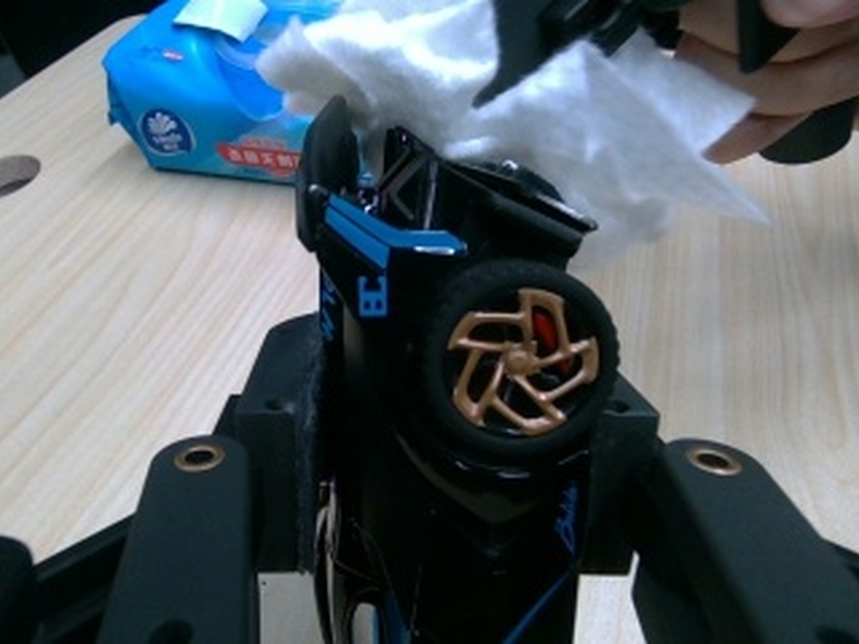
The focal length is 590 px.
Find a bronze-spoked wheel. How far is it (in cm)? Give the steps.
Location: (519, 358)
Edge pixels: (519, 261), (519, 462)
Size in the image = 462 - 261 = 201 px
Real size: about 2.5 cm
Depth = focal length * real size / size in the image = 590 * 2.5 / 201 = 7.3 cm
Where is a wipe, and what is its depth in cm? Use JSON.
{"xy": [417, 79], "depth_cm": 8.4}
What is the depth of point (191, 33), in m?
0.307
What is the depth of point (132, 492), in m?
0.213
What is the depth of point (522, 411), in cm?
7.3
